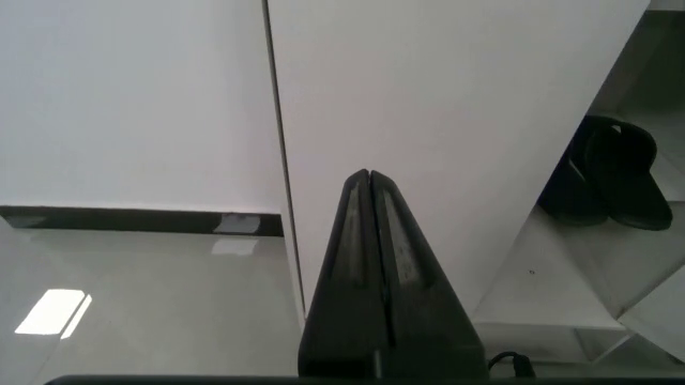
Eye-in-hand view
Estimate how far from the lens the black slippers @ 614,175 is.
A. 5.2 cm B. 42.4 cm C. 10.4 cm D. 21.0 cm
B
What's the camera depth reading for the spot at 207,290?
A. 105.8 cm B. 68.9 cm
B
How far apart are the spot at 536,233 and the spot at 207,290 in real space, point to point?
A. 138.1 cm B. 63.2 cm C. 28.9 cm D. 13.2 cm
B
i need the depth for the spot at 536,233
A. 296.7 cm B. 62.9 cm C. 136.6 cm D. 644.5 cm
B
